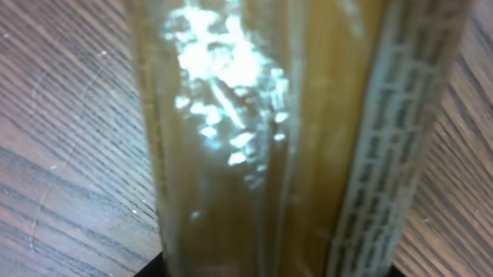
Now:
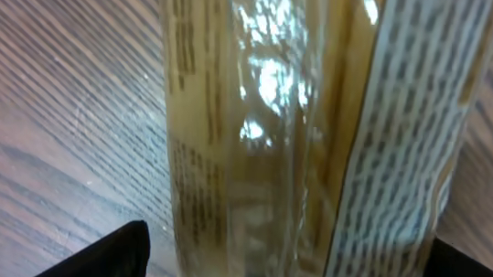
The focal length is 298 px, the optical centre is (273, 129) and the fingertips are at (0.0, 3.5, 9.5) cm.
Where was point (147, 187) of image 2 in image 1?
[114, 170]
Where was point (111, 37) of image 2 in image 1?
[62, 10]
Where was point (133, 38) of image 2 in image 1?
[87, 12]
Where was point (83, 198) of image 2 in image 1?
[48, 185]
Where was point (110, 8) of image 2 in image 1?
out of view
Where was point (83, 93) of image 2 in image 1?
[39, 72]
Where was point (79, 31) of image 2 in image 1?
[27, 5]
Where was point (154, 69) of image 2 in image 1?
[112, 45]
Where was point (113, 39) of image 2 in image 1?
[66, 13]
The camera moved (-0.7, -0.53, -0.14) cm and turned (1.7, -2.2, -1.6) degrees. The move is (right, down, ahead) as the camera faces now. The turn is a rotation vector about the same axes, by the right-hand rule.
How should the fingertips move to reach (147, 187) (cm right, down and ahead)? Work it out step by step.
In image 1: (114, 170)
Lens distortion: small
With the camera's turn undone = (114, 170) rotated by (-1.7, 2.2, 1.6) degrees = (127, 174)
Parallax in x = 127 − 147 = -20 px
Pixels from centre = 127 − 273 = -146 px
Depth = (focal length × move right − pixels from centre × move ahead) ÷ parallax = (298 × (-0.7) − (-146) × (-0.14)) ÷ (-20) = (-208.6 − 20.44) ÷ (-20) = -229.04 ÷ (-20) = 11.5 cm
Right of the camera = (x − centre x) × depth ÷ focal length = (147 − 273) × 11.5 ÷ 298 = -4.9 cm
Down from the camera = (y − centre y) × depth ÷ focal length = (187 − 129) × 11.5 ÷ 298 = 2.2 cm
From the fingertips = (right, down, depth) − fingertips = (-4.9, 2.2, 11.5) − (0.0, 3.5, 9.5) = (-4.9, -1.3, 2.0) cm
Between the fingers? no
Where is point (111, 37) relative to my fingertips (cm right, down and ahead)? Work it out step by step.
In image 1: (62, 10)
Lens distortion: small
With the camera's turn undone = (62, 10) rotated by (-1.7, 2.2, 1.6) degrees = (84, 18)
Parallax in x = 84 − 111 = -27 px
Pixels from centre = 84 − 273 = -189 px
Depth = (focal length × move right − pixels from centre × move ahead) ÷ parallax = (298 × (-0.7) − (-189) × (-0.14)) ÷ (-27) = (-208.6 − 26.46) ÷ (-27) = -235.06 ÷ (-27) = 8.7 cm
Right of the camera = (x − centre x) × depth ÷ focal length = (111 − 273) × 8.7 ÷ 298 = -4.7 cm
Down from the camera = (y − centre y) × depth ÷ focal length = (37 − 129) × 8.7 ÷ 298 = -2.7 cm
From the fingertips = (right, down, depth) − fingertips = (-4.7, -2.7, 8.7) − (0.0, 3.5, 9.5) = (-4.7, -6.2, -0.8) cm
Between the fingers? no
